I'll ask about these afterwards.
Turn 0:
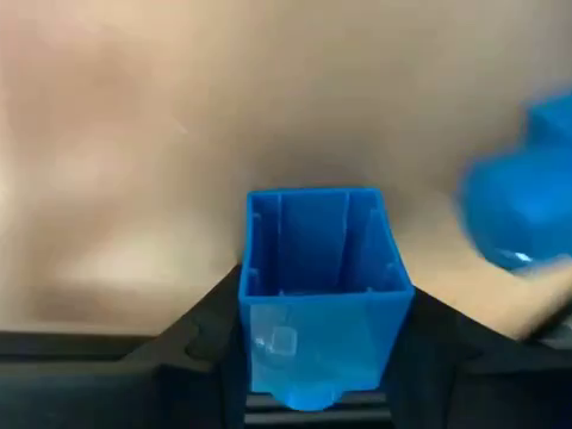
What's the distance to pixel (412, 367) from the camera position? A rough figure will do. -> 7 cm
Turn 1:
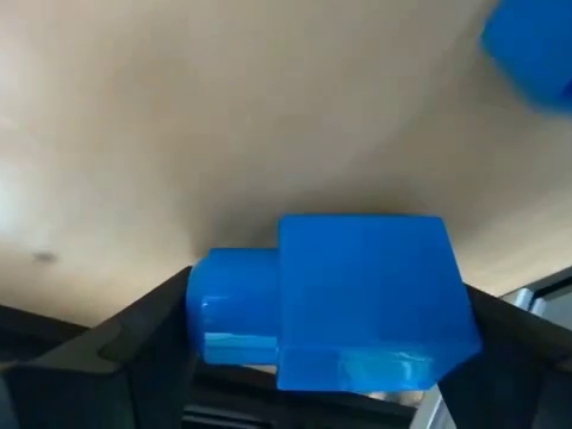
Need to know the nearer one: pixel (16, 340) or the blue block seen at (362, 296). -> the blue block seen at (362, 296)
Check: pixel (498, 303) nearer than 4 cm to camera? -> no
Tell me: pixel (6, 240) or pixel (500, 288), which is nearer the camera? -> pixel (6, 240)
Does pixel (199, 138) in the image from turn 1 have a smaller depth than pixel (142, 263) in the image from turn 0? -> yes
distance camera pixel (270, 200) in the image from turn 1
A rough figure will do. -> 9 cm
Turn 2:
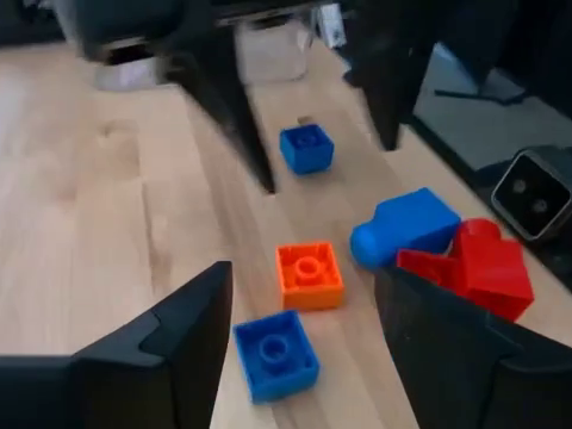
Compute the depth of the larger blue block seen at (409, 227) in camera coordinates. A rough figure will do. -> 22 cm
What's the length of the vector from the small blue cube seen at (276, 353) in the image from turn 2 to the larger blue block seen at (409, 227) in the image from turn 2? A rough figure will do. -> 10 cm
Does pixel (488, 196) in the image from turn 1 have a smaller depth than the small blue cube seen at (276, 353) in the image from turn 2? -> yes
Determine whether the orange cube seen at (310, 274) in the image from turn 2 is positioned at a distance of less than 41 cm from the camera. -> yes
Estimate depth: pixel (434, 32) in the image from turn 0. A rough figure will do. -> 7 cm
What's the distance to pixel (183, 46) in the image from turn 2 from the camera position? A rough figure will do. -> 14 cm
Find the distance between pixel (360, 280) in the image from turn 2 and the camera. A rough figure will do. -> 23 cm
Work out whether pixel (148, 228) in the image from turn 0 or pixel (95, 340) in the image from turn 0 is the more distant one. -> pixel (95, 340) in the image from turn 0
